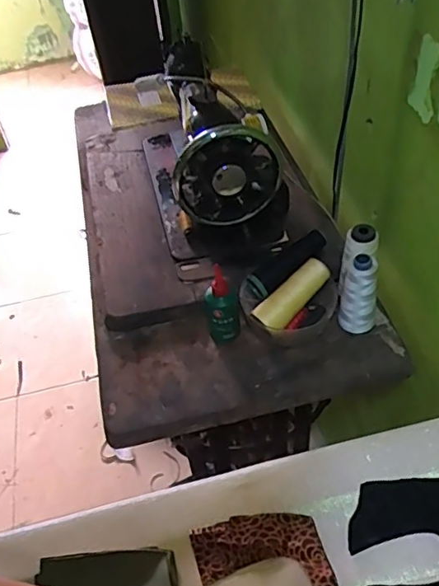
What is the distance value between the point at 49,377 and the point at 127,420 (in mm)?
1133

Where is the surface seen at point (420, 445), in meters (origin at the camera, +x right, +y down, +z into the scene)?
(0.216, 0.164, 0.602)

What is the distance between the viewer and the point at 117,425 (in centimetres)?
68.6

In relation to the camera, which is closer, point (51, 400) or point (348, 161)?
point (348, 161)

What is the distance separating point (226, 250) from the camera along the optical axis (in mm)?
851

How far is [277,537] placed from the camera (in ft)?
1.811

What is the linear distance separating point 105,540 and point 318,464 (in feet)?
0.765

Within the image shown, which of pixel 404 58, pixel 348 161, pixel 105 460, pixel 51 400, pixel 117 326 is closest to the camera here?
pixel 404 58

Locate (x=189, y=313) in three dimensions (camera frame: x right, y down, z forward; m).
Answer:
(-0.042, 0.029, 0.783)

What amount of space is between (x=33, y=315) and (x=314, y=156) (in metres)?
1.212

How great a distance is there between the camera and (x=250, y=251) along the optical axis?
86.6 cm

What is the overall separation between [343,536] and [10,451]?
48.65 inches

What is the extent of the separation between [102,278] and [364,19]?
0.492 m

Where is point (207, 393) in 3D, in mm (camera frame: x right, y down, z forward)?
(-15, 124, 694)

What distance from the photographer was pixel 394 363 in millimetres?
713

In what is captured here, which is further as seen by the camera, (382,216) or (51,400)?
(51,400)

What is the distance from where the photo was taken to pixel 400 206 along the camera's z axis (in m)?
0.772

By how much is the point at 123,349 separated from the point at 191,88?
41.3 centimetres

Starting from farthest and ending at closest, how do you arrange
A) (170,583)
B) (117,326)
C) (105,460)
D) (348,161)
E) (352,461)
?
(105,460) > (348,161) > (117,326) > (352,461) > (170,583)

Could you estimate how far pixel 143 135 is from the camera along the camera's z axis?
3.653ft

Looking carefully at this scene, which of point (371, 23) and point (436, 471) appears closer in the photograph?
point (436, 471)

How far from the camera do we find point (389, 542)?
0.545 m

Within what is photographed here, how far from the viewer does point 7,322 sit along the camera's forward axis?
1914mm
